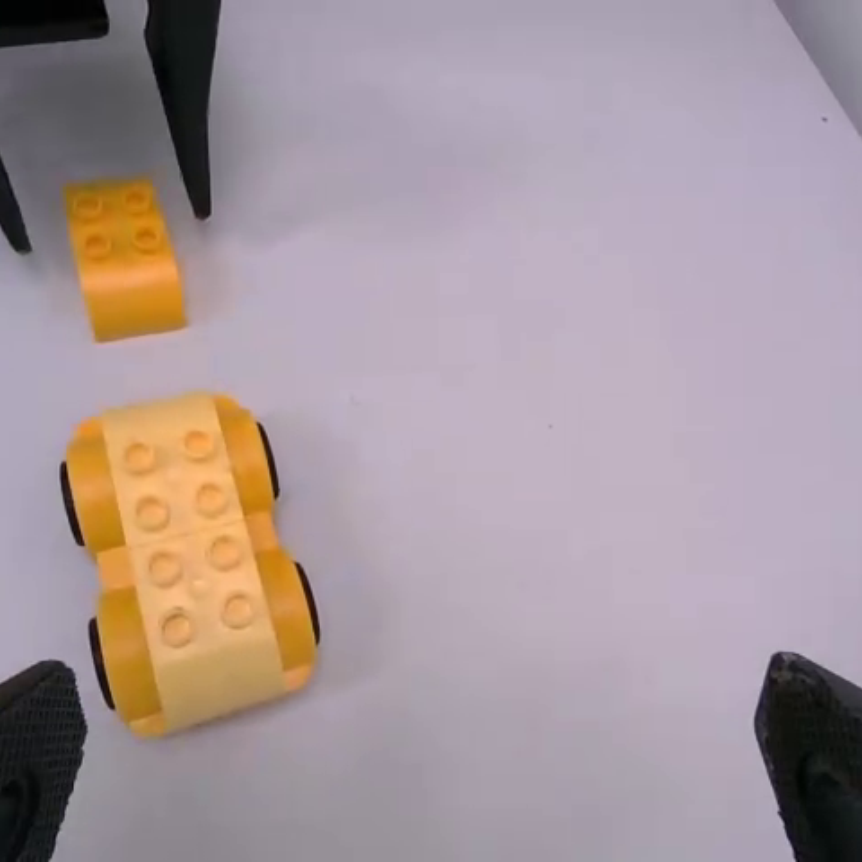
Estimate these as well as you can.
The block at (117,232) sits 203 millimetres from the gripper's fingertips.
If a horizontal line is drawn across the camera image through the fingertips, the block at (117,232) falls above it.
